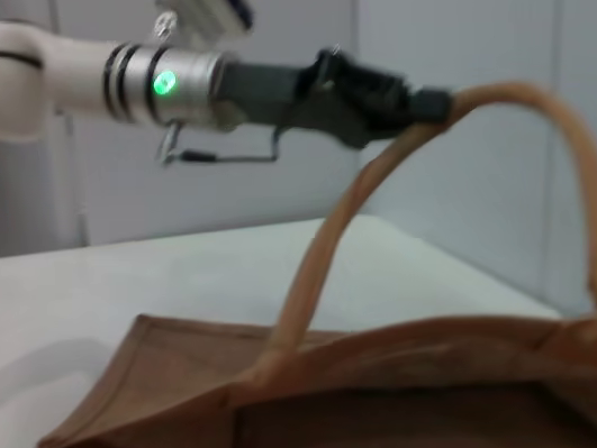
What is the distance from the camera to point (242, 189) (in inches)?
37.31

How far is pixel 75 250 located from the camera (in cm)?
85.0

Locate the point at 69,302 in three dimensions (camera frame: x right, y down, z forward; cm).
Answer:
(-22.9, 7.9, 68.1)

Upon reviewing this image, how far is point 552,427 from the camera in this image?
0.45m

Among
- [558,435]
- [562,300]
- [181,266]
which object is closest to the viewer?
[558,435]

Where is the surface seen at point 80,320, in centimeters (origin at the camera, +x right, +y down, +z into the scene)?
(-20.4, 9.0, 63.6)

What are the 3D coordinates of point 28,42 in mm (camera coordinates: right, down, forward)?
(-204, -138, 515)

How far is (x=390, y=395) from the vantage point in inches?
19.00

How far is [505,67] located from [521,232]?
0.16 metres

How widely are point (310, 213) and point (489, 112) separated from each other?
0.35 metres

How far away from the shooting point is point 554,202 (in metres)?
0.64

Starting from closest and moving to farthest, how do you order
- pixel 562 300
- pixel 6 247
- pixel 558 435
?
1. pixel 558 435
2. pixel 562 300
3. pixel 6 247

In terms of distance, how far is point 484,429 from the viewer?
0.45 m

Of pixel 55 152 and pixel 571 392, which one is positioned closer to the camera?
pixel 571 392

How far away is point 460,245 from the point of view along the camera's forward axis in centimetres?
78.0

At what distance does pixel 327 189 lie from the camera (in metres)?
1.00

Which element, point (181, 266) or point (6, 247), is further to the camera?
point (6, 247)

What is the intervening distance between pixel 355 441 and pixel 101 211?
21.92 inches

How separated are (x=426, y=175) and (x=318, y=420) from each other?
0.45 metres

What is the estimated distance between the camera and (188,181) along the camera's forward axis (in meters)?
0.92

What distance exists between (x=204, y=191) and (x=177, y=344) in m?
0.42

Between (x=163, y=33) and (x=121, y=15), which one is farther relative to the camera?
(x=121, y=15)

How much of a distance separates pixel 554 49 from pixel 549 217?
152 millimetres
